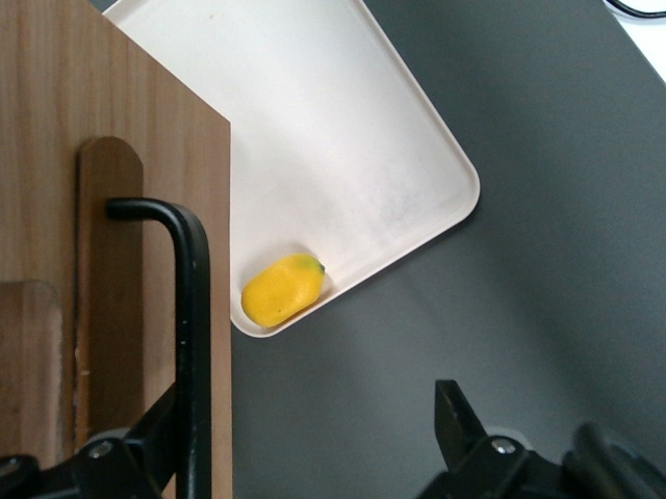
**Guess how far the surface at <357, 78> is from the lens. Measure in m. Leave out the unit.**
0.379

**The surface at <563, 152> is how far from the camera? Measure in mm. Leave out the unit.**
345

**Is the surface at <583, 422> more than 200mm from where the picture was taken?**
yes

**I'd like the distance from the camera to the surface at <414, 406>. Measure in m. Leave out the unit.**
0.374

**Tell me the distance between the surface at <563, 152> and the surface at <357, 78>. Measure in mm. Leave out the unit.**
197

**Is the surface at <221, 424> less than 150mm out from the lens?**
no

